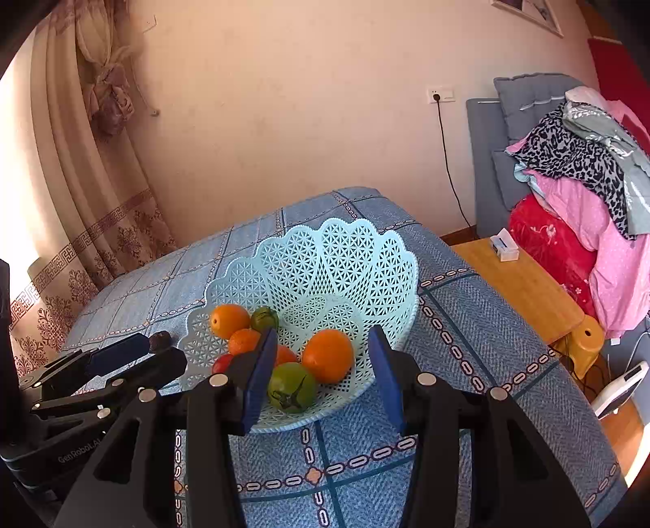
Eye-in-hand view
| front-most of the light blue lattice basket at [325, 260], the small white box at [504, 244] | light blue lattice basket |
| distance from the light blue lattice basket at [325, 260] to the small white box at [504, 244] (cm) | 91.8 |
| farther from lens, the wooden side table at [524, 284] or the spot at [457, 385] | wooden side table at [524, 284] |
